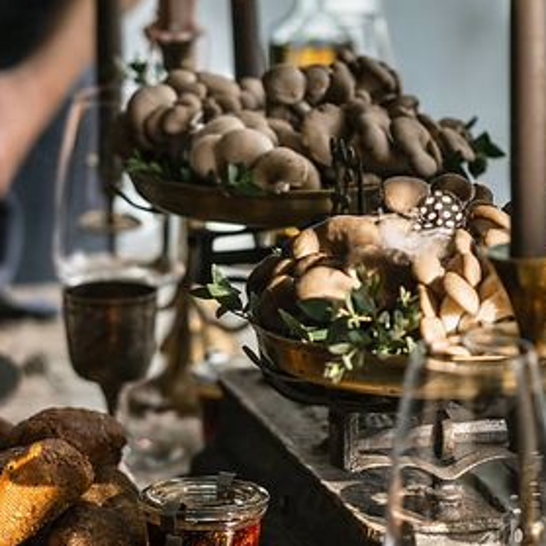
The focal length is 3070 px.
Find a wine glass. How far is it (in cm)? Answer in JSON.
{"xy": [474, 513], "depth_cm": 156.3}
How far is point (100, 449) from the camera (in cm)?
183.8
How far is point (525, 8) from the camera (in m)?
1.50
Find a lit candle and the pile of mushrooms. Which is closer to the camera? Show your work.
Lit candle: at (531, 100), depth ≈ 151.5 cm
Pile of mushrooms: at (290, 124), depth ≈ 199.8 cm
Depths: 151.5 < 199.8
Answer: lit candle
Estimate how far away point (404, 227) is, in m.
1.73
